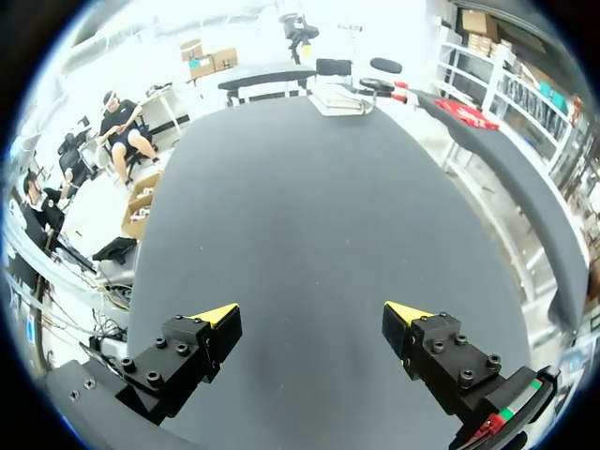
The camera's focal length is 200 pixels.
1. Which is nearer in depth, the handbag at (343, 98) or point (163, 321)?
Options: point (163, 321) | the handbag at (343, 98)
point (163, 321)
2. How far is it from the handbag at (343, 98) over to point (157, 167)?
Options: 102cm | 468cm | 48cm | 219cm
219cm
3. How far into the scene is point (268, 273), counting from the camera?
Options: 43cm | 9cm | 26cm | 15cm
26cm
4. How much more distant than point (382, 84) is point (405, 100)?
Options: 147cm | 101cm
147cm
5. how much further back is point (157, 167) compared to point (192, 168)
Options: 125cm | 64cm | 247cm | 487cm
125cm
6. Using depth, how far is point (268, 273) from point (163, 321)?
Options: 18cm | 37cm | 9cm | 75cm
18cm
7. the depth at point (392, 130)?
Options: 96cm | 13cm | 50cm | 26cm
50cm
